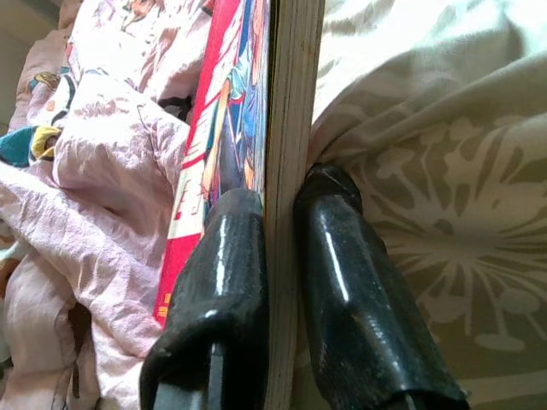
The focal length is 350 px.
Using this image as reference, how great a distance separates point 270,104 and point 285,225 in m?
0.030

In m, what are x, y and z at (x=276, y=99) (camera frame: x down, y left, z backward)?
(-0.025, -0.001, -0.084)

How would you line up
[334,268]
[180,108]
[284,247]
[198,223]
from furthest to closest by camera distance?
[180,108] > [198,223] > [284,247] > [334,268]

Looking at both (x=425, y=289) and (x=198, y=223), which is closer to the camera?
(x=425, y=289)

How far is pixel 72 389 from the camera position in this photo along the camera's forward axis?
246 millimetres

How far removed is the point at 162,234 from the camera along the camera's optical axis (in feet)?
0.830

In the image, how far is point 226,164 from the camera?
134mm

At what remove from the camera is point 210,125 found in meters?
0.187

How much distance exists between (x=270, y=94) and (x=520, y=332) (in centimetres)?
8.5

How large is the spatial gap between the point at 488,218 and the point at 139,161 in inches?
9.12

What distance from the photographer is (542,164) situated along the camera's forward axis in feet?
0.287

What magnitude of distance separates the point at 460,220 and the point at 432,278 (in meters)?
0.018

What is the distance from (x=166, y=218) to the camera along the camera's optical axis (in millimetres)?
254

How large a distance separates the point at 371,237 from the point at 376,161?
0.045 meters

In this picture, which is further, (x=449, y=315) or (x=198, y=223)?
(x=198, y=223)

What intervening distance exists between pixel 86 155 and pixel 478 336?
27.9 centimetres

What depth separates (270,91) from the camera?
8.4 cm

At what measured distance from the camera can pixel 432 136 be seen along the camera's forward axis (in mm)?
98

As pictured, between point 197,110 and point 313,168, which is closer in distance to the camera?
point 313,168

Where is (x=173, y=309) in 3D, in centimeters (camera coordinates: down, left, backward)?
(2.0, 1.8, -6.2)

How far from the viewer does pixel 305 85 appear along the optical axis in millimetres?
85

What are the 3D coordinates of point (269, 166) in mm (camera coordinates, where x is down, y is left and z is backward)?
(-8, 1, -84)

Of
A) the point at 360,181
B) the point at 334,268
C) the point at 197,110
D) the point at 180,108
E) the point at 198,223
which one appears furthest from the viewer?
the point at 180,108
